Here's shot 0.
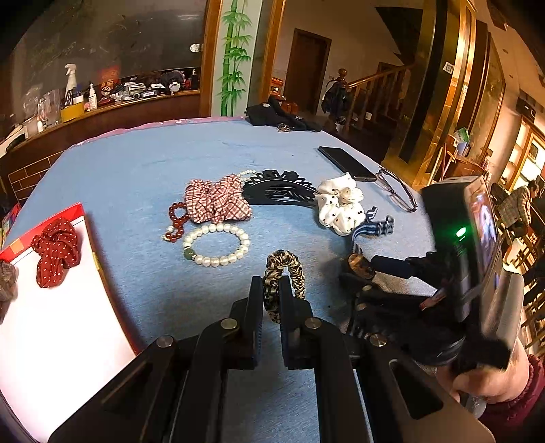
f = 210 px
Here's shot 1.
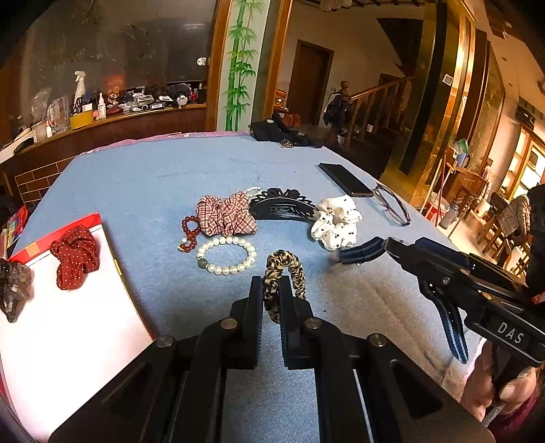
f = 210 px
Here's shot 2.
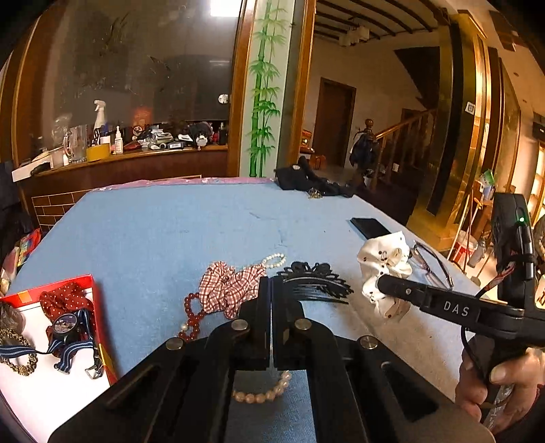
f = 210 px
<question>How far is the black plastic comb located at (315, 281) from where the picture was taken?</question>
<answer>Approx. 24.9 cm.</answer>
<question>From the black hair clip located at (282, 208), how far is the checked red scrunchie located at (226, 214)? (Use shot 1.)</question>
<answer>Approx. 9.3 cm.</answer>
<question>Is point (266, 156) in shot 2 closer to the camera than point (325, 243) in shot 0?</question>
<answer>No.</answer>
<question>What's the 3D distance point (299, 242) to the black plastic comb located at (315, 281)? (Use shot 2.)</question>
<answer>Approx. 13.7 cm.</answer>
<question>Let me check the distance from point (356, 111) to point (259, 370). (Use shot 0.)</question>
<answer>Approx. 347.3 cm.</answer>
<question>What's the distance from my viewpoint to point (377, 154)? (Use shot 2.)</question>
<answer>Approx. 258.3 cm.</answer>
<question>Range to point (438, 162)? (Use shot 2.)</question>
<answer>Approx. 135.6 cm.</answer>
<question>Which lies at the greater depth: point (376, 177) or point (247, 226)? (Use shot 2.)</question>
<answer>Point (376, 177).</answer>
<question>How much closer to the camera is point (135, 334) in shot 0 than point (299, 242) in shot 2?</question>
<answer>24.4 cm.</answer>
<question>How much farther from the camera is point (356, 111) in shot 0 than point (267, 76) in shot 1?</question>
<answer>194.9 cm.</answer>
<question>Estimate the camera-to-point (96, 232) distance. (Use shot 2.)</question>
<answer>Approx. 31.8 cm.</answer>
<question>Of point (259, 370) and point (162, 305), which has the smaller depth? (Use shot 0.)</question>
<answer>Point (259, 370).</answer>
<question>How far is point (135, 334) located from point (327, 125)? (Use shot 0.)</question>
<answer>Approx. 344.7 cm.</answer>
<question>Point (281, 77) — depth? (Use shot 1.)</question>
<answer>Approx. 370.4 cm.</answer>
